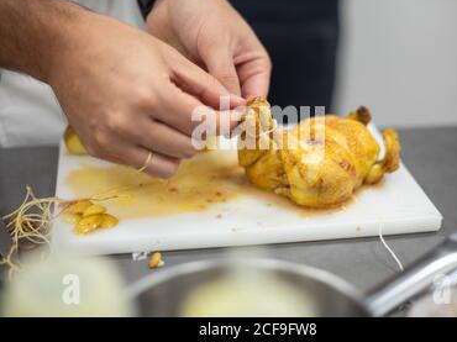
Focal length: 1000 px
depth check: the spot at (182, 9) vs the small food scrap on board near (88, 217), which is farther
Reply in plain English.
Looking at the spot at (182, 9) and the small food scrap on board near (88, 217), the one further back is the spot at (182, 9).
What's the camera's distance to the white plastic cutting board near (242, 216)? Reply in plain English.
Along the camera's viewing axis, the white plastic cutting board near (242, 216) is 91.8 centimeters out.
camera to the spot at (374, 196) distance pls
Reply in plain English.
The range from the camera to the spot at (374, 196) is 95.4 centimeters.
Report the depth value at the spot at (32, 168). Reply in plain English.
The range from the camera to the spot at (32, 168) is 101.9 centimeters.
